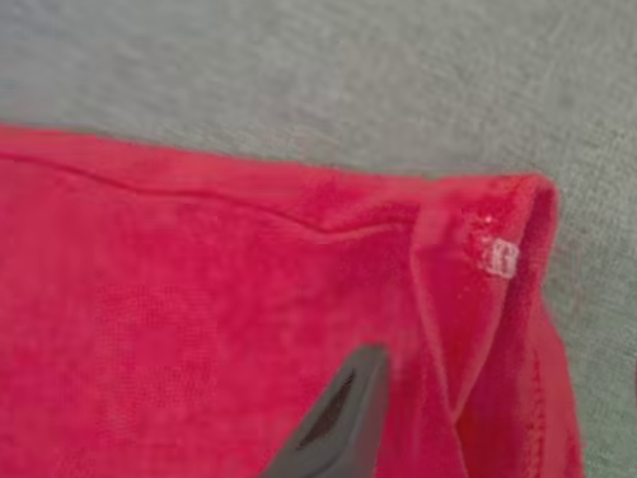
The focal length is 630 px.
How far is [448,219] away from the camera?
11.5 centimetres

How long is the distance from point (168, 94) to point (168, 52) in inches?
0.41

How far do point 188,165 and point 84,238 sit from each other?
0.025 m

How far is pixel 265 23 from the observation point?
156 mm

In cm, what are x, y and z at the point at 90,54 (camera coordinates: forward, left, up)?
(16.3, 5.0, 4.2)

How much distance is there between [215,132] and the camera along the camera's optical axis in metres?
0.153

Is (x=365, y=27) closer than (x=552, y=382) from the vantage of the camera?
No

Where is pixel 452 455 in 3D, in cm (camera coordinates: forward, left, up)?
(11.6, -2.4, -4.1)

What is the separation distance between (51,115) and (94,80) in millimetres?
12

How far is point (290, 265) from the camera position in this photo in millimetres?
135

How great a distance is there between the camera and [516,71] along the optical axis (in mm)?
141

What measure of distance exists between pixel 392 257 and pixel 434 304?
1.5cm

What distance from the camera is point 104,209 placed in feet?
0.481

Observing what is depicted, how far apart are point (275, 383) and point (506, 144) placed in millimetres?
72

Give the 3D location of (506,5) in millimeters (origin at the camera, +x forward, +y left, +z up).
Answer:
(145, -44, 56)

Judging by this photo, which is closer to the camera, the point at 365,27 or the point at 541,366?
the point at 541,366

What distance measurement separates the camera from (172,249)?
0.465ft

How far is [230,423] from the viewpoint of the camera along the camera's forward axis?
0.439 ft

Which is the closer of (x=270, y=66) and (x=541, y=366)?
(x=541, y=366)

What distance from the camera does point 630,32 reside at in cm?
13.8

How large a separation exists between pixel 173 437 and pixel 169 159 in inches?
2.26
